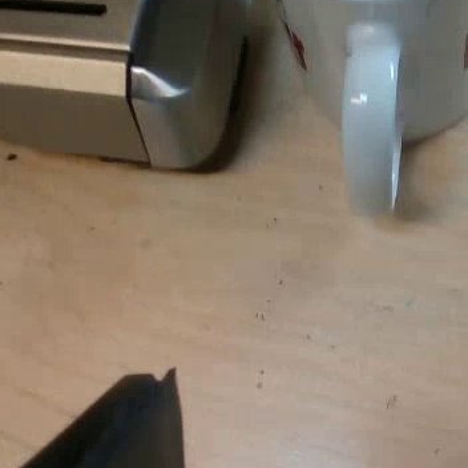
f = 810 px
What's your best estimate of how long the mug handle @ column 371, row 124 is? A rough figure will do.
about 6 centimetres

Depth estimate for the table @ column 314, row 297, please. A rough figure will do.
about 31 centimetres

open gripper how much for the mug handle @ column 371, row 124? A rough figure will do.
about 2 centimetres

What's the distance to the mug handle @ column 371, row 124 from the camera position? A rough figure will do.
about 24 centimetres

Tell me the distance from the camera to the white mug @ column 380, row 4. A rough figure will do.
about 23 centimetres

